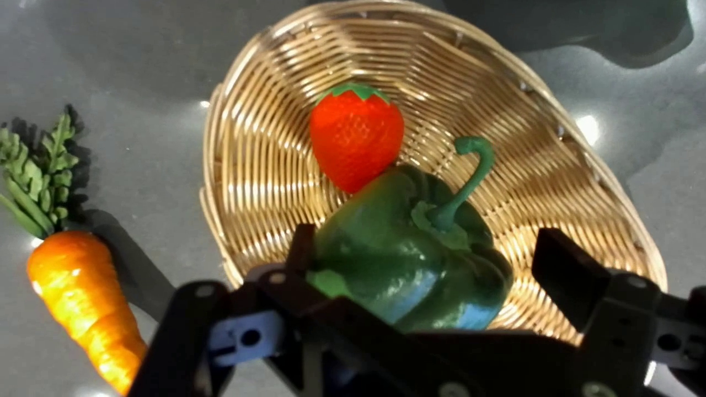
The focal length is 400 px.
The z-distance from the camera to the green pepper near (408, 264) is 14.0 centimeters.
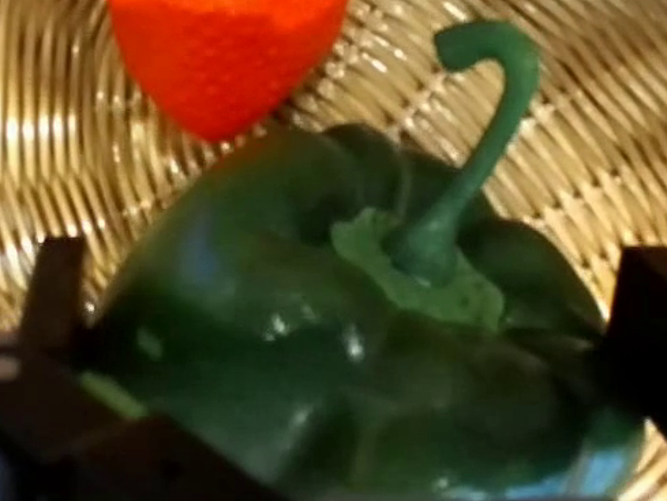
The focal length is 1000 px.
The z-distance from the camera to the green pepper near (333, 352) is 13.8 centimeters.
